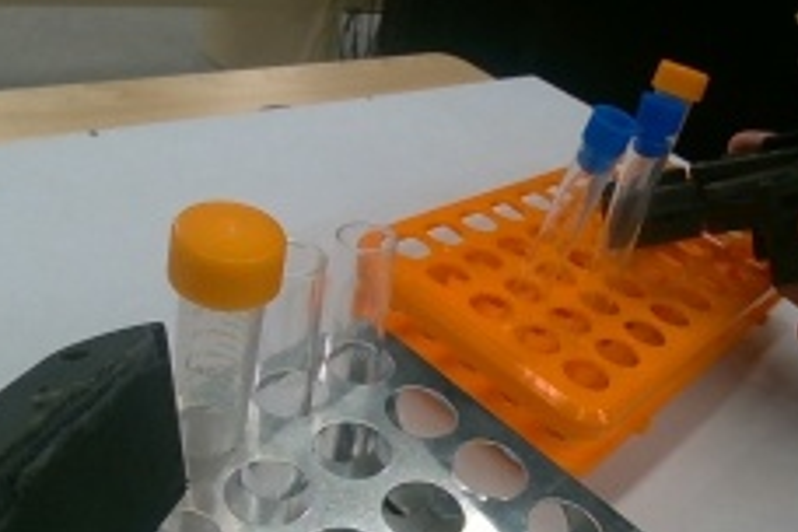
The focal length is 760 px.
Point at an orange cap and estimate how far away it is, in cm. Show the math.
Position in the image: (229, 243)
Edges: (173, 248), (280, 263)
Size in the image = √((280 − 173)² + (263 − 248)²) = 108 px
Actual size ≈ 1.9 cm
Distance = focal length × actual size / size in the image = 760 × 1.9 / 108 = 13.4 cm
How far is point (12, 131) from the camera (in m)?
0.427
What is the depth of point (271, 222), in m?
0.145
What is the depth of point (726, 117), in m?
1.186
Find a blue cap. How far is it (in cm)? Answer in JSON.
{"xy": [659, 106], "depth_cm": 26.8}
